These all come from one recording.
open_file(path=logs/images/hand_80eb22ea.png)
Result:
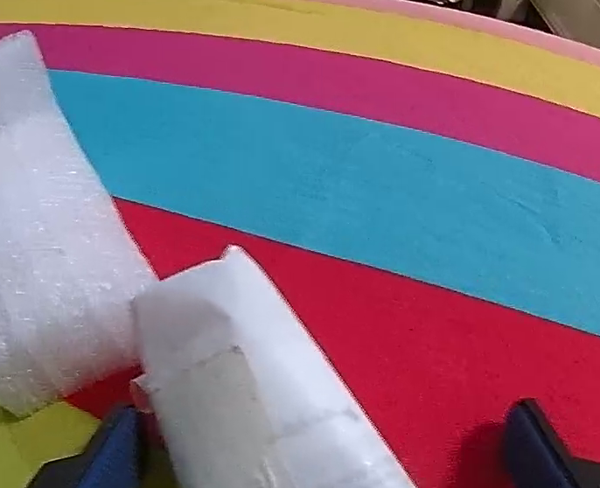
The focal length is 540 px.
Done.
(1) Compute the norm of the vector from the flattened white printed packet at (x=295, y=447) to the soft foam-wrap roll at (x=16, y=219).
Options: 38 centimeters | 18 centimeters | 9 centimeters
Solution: 9 centimeters
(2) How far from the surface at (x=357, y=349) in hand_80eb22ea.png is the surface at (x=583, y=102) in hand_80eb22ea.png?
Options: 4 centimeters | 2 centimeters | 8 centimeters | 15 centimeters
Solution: 15 centimeters
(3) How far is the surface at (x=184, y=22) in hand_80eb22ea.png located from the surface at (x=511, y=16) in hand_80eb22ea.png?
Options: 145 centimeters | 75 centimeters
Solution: 145 centimeters
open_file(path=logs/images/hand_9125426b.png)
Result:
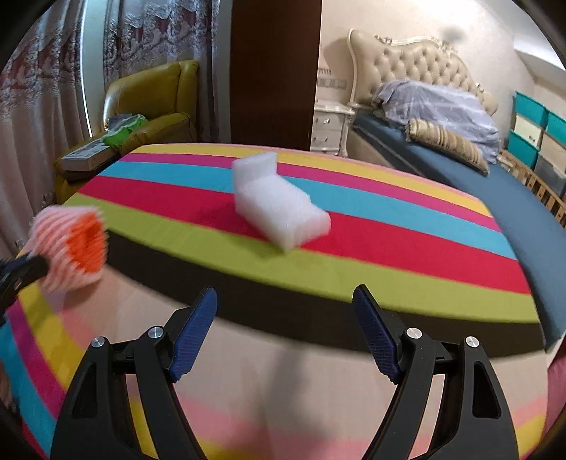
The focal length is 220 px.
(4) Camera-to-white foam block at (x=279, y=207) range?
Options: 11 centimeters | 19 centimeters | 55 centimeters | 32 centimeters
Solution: 19 centimeters
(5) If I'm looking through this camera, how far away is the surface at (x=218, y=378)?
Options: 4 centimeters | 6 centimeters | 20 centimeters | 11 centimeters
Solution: 11 centimeters
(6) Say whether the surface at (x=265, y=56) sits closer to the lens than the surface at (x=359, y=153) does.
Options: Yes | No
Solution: Yes
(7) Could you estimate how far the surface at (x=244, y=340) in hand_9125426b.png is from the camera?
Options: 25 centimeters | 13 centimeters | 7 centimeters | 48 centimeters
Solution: 13 centimeters
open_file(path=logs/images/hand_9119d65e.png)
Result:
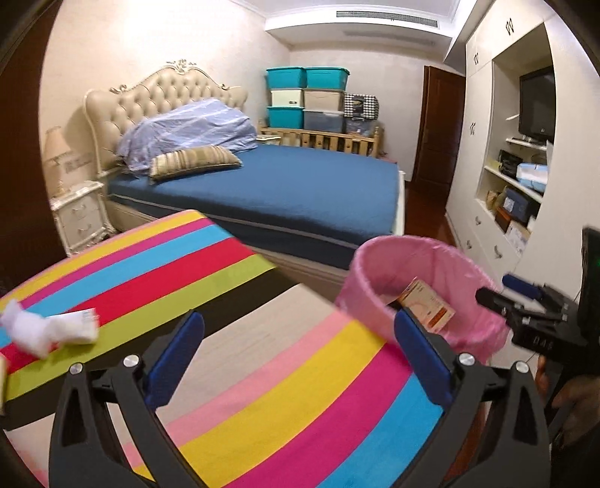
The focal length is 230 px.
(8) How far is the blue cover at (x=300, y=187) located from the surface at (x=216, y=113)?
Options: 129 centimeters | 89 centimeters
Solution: 129 centimeters
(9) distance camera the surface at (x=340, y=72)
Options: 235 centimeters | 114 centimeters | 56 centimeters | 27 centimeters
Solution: 235 centimeters
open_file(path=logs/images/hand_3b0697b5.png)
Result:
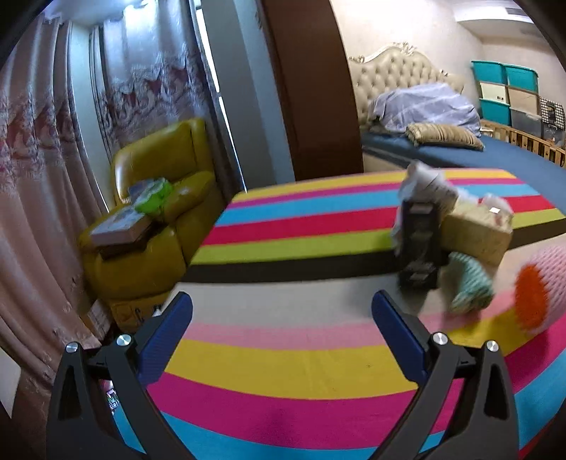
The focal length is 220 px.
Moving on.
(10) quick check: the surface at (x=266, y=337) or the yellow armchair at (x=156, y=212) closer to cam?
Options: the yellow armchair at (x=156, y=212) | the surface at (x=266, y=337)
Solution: the surface at (x=266, y=337)
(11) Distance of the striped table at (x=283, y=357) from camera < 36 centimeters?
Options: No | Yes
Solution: Yes
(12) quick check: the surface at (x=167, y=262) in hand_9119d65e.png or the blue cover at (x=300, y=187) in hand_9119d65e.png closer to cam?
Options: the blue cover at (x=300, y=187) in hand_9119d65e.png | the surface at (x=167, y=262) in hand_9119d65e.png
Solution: the surface at (x=167, y=262) in hand_9119d65e.png
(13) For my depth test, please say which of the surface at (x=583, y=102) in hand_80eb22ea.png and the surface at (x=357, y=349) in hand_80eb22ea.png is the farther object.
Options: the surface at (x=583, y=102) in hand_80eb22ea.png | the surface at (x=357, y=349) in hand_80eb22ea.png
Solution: the surface at (x=583, y=102) in hand_80eb22ea.png
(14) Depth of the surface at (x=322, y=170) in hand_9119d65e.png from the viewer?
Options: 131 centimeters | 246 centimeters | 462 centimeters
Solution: 131 centimeters
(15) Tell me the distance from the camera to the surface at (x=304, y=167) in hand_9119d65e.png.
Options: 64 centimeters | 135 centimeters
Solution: 135 centimeters
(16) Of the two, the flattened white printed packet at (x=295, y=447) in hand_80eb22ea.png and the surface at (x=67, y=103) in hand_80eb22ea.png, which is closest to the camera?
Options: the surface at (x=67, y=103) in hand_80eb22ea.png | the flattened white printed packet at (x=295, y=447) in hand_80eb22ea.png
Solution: the flattened white printed packet at (x=295, y=447) in hand_80eb22ea.png
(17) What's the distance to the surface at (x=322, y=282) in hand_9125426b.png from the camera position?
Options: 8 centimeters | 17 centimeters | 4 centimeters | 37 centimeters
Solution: 17 centimeters
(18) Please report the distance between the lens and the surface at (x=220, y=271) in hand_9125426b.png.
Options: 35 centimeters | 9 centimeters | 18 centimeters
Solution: 18 centimeters
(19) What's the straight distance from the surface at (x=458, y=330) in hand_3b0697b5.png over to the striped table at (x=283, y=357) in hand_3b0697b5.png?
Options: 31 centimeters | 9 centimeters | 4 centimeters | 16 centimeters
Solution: 16 centimeters
